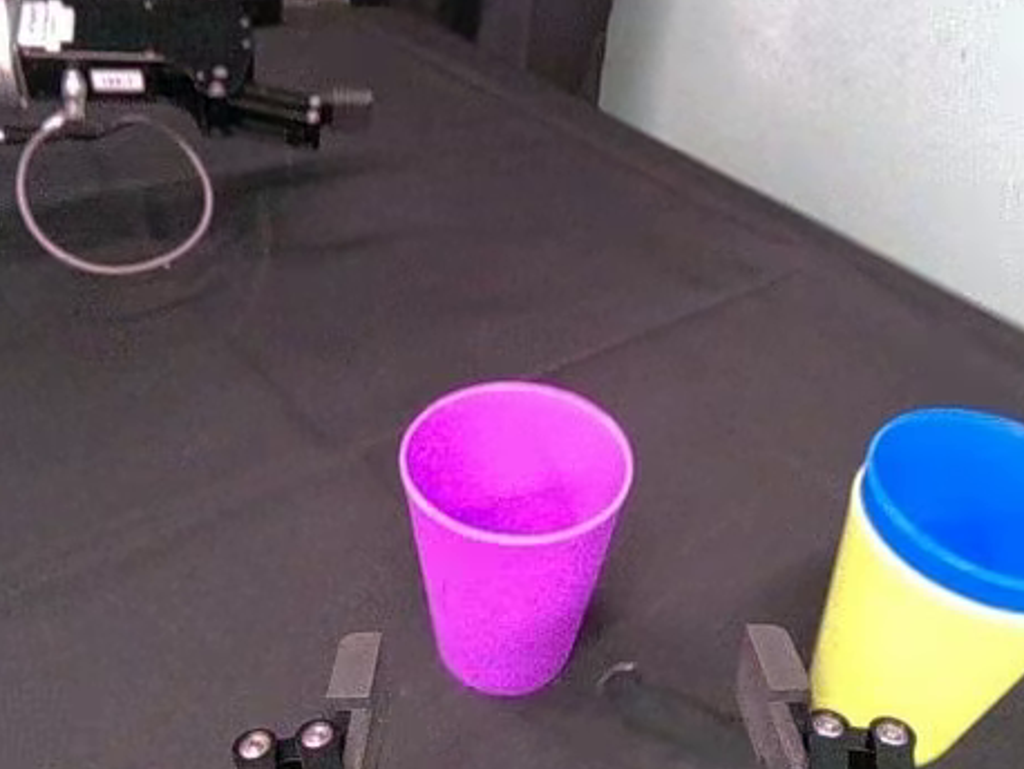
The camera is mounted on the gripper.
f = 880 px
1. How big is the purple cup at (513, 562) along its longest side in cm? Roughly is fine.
9
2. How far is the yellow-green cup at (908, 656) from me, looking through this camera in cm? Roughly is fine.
23
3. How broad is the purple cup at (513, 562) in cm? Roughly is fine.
6
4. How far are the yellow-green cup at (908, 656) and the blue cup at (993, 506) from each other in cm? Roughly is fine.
6
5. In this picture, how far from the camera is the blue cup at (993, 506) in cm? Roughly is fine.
25
